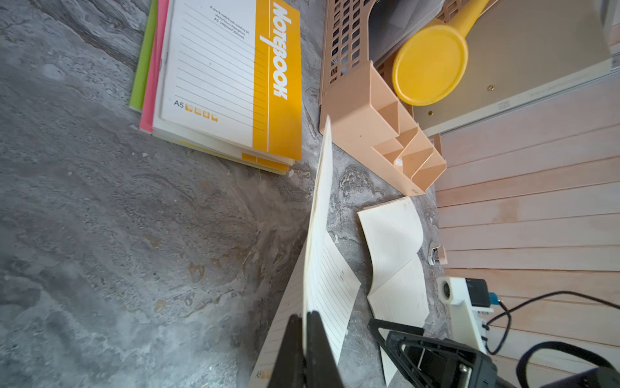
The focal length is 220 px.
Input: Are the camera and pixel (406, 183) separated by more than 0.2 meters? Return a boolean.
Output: True
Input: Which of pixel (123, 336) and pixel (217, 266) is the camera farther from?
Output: Pixel (217, 266) sits farther back.
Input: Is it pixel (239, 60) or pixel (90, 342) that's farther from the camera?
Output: Probably pixel (239, 60).
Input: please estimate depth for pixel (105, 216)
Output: Around 0.156 meters.
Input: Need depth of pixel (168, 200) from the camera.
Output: I'd say 0.186 meters.
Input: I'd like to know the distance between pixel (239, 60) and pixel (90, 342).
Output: Around 0.238 meters, point to point.
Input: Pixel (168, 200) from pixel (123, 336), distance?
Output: They're about 0.095 meters apart.
